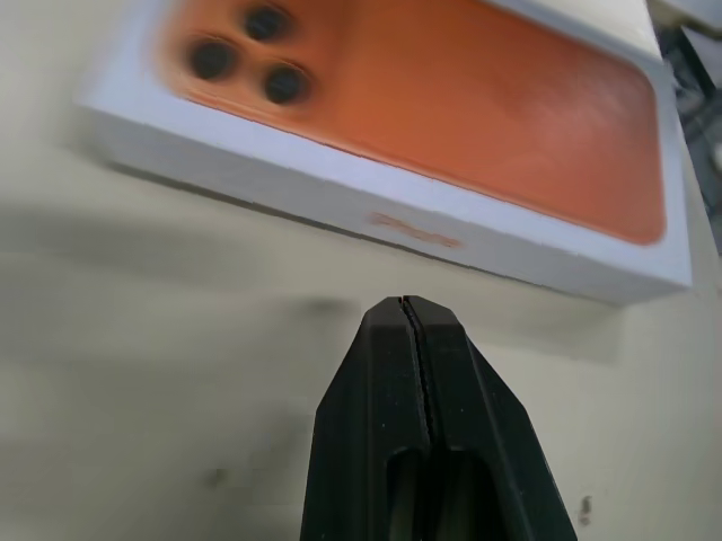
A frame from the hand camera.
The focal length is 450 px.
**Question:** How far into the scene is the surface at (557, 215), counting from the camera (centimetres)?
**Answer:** about 12 centimetres

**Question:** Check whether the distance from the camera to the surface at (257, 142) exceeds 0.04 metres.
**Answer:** yes

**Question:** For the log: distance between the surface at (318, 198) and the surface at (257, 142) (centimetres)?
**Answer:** about 2 centimetres

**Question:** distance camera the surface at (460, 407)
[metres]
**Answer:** about 0.06 metres

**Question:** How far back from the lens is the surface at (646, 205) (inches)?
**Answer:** about 5 inches

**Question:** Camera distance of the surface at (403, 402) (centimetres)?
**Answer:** about 6 centimetres

